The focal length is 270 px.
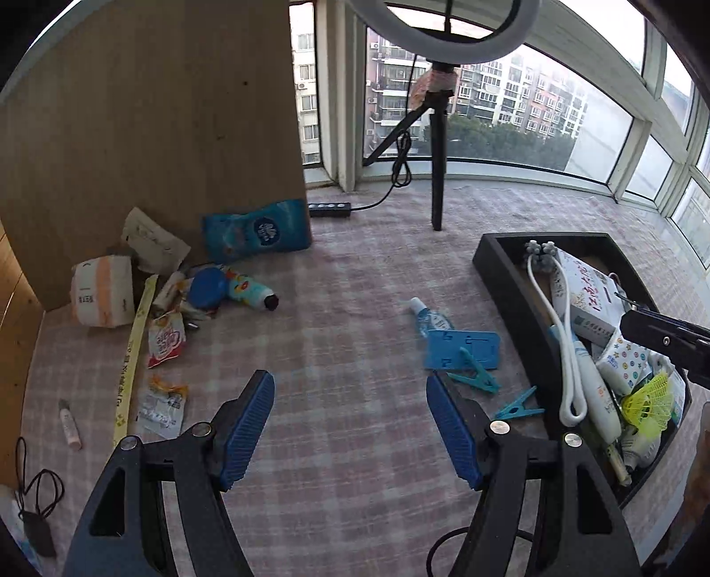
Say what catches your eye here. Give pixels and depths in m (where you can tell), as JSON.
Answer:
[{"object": "yellow strip", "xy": [133, 355], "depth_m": 0.224}, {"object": "blue round tape", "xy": [208, 288], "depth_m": 0.271}, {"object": "blue card holder", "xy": [461, 350], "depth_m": 0.233}, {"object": "small tube", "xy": [70, 424]}, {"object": "orange-white tissue pack", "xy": [104, 290]}, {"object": "coffee sachet", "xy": [166, 339], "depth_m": 0.246}]

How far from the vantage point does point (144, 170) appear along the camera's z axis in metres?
0.215

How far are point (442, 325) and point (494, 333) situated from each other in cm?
5.6

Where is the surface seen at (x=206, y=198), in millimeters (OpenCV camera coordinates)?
(-164, -116, 263)

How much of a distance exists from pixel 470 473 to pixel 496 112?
0.572 metres

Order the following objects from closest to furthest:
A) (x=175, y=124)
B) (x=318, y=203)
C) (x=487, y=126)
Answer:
1. (x=175, y=124)
2. (x=318, y=203)
3. (x=487, y=126)

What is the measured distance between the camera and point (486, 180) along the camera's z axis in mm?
457

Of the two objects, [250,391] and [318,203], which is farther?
[318,203]

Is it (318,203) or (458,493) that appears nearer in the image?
(458,493)

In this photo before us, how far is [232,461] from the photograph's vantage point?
0.065m

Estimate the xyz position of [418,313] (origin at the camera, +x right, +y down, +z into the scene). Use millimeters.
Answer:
(67, 12, 267)

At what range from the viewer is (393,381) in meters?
0.235

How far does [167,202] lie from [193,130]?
0.294ft

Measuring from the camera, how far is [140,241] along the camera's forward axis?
25.1 cm

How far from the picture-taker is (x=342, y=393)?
22.9cm

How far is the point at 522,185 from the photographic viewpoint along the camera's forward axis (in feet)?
1.519

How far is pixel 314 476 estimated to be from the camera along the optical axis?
0.611ft
